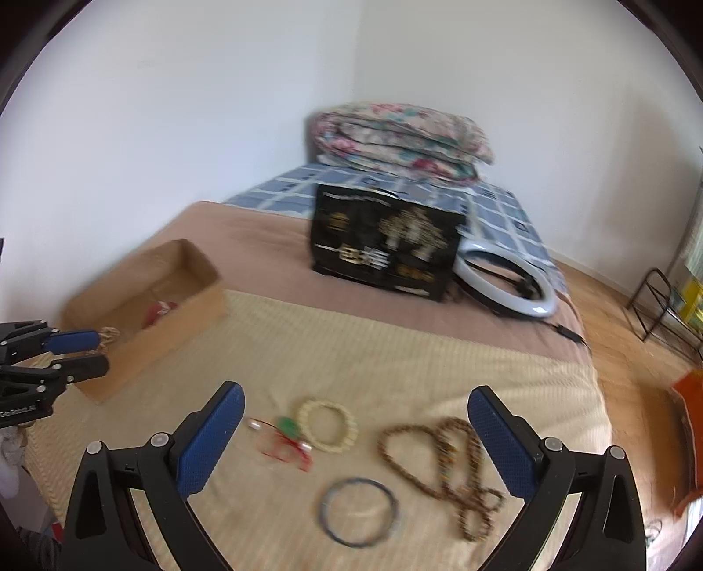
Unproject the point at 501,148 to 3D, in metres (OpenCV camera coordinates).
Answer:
(0.825, -0.871, 1.147)

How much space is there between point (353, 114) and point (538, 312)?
0.975 m

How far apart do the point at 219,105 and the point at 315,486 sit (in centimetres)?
87.1

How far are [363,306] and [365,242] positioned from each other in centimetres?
9.8

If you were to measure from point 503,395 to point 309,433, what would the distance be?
24.1 cm

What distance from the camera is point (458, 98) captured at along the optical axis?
1.057 meters

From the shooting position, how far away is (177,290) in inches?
14.58

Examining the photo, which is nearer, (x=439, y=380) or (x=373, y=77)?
(x=439, y=380)

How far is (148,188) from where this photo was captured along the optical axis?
0.457 metres

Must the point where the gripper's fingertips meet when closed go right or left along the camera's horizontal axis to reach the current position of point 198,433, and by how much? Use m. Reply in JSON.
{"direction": "left", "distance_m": 0.049}

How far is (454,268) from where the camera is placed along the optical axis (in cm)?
37.8

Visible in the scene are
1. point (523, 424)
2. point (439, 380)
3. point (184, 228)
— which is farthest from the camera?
point (184, 228)

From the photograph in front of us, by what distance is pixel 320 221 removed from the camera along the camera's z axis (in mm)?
406

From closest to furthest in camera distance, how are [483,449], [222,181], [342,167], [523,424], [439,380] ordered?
[523,424] → [483,449] → [439,380] → [222,181] → [342,167]

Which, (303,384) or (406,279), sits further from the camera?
(406,279)

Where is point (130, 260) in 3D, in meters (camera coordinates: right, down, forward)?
(-0.363, -0.073, 0.326)

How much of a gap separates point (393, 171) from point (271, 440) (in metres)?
1.083

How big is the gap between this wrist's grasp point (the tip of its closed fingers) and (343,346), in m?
0.210

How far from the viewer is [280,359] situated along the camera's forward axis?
1.030 feet

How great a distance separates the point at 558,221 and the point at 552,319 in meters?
1.327

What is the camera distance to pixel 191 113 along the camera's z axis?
1.525 ft

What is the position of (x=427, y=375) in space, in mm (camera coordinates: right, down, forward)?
(92, 86, 314)

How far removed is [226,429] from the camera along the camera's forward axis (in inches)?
3.30

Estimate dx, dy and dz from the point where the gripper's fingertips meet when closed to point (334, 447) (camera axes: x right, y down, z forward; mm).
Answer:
(-19, 104, 111)

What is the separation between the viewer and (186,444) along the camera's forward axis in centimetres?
6.0

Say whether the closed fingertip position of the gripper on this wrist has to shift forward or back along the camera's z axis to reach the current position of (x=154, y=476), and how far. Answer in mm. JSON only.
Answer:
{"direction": "back", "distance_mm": 85}

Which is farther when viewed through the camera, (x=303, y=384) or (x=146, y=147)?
(x=146, y=147)
